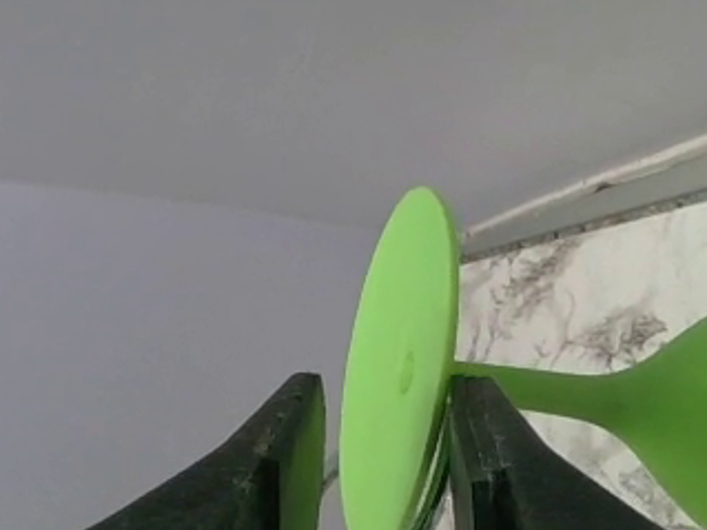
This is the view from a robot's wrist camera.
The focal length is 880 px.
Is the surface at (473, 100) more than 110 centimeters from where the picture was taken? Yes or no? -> No
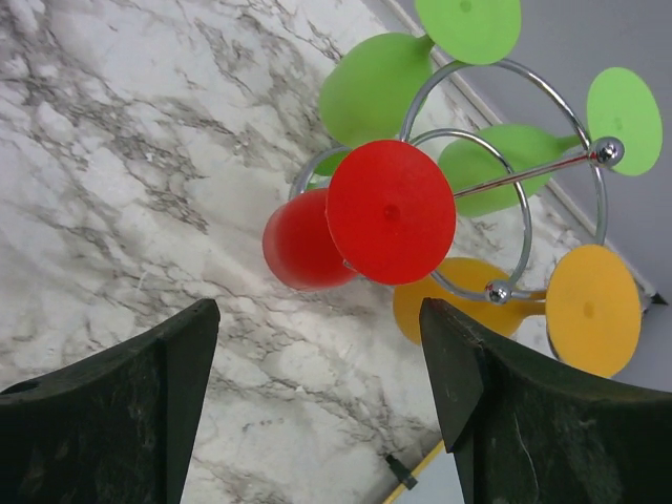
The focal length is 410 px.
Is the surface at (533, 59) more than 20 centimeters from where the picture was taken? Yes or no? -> Yes
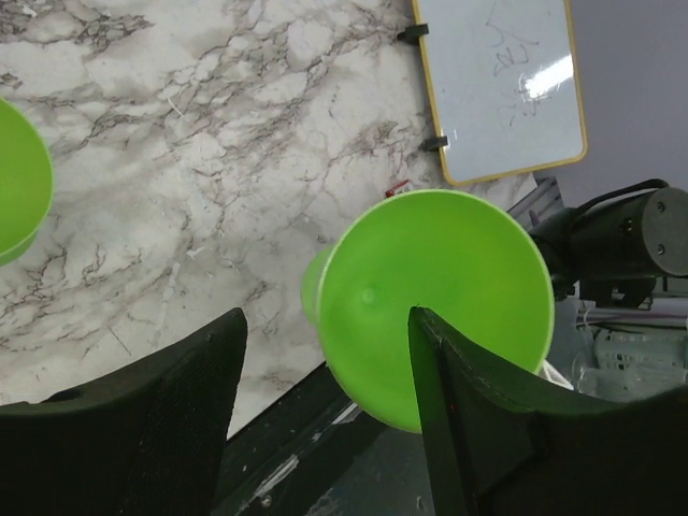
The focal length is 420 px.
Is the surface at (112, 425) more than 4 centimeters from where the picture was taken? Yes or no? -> Yes
